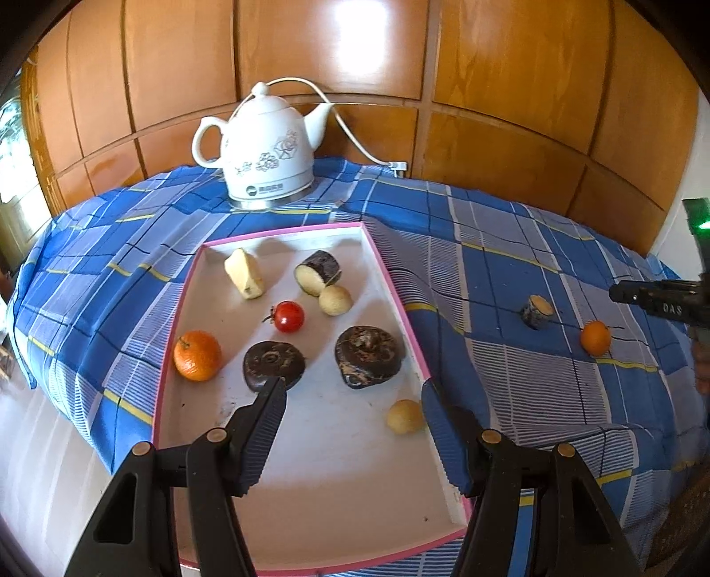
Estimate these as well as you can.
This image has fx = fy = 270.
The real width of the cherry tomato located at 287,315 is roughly 28 mm.
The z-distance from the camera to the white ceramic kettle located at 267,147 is 317 mm.
